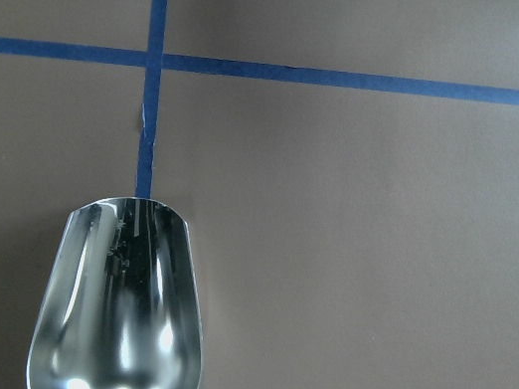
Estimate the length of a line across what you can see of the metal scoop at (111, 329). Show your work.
True span ≈ 9.6 cm
Edge pixels: (35, 329), (201, 329)
Span in the image = 201 - 35 = 166 px
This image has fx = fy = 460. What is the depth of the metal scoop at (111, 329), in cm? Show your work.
Distance = focal length * true span / span in the image = 460 * 9.6 / 166 = 26.6 cm
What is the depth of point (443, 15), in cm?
31.0
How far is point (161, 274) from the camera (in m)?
0.283
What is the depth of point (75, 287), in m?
0.273
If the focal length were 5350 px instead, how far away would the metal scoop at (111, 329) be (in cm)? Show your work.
Distance = focal length * true span / span in the image = 5350 * 9.6 / 166 = 309.4 cm
